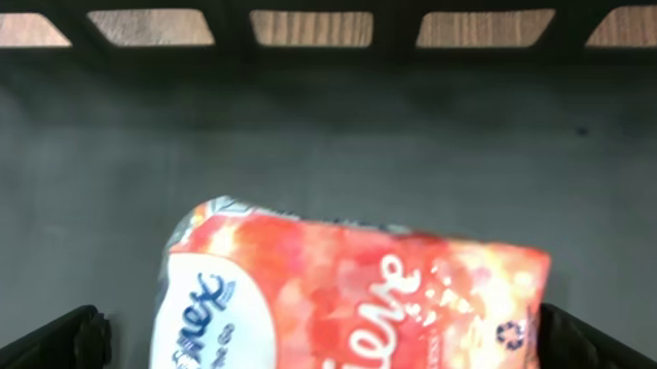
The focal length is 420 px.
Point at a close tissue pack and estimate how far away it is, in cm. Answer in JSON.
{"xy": [344, 324], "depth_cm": 7.5}
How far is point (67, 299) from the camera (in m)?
0.112
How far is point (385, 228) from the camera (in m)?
0.109
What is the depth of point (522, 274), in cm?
7.7
